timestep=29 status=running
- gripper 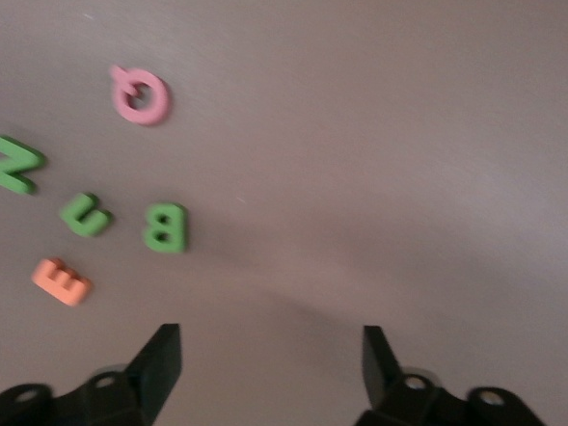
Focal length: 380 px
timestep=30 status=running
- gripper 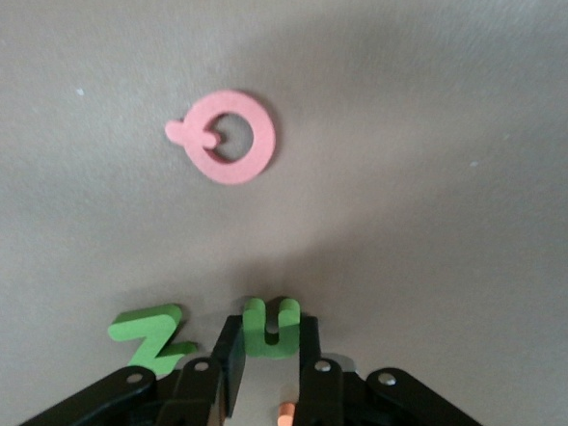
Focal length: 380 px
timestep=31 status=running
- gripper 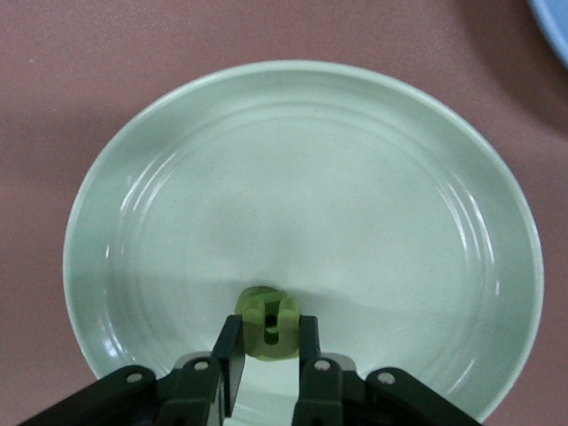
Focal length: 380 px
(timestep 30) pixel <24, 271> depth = 166 mm
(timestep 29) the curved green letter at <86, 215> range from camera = 253 mm
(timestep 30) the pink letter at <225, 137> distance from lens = 139 mm
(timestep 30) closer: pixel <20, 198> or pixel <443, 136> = Pixel <443, 136>
